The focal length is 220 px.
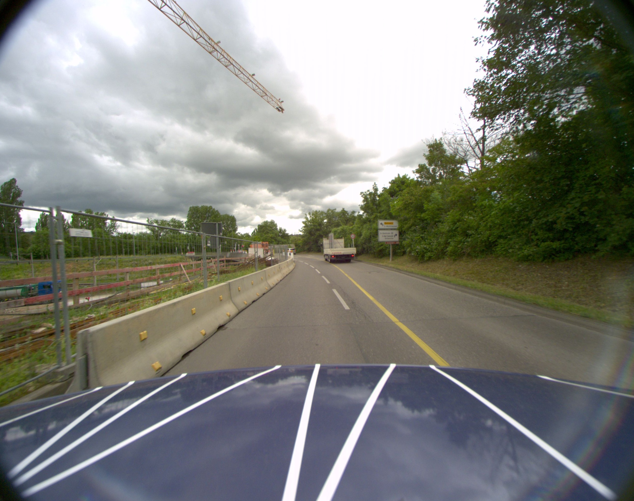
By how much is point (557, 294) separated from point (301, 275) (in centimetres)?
1139

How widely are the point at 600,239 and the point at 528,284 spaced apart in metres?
1.93

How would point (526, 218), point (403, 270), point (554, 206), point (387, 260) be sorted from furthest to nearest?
point (387, 260) → point (403, 270) → point (526, 218) → point (554, 206)

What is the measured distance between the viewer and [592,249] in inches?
238

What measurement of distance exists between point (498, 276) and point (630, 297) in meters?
3.54

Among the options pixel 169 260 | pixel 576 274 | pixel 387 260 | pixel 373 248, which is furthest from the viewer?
pixel 169 260

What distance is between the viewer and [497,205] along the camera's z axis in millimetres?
9588

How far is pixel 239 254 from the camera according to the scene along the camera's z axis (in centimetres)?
4867

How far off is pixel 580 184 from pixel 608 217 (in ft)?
3.44

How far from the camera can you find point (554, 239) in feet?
22.3

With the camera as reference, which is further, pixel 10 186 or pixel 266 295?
pixel 10 186

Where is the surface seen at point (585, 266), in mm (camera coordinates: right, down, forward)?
(7467, 367, 6220)

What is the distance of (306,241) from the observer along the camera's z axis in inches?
2234

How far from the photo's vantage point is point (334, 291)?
8777 millimetres

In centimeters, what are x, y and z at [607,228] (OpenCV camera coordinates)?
(732, -62, 563)

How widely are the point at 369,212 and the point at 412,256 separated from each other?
1307 centimetres

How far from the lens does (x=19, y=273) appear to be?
48036 mm

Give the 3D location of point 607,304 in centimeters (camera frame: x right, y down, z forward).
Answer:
(637, 112, 490)

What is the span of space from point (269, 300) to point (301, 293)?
1.39 metres

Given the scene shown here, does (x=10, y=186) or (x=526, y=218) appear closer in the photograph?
(x=526, y=218)

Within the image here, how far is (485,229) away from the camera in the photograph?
9.74 m

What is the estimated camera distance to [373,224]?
25555 millimetres

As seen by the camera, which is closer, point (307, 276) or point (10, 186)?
point (307, 276)
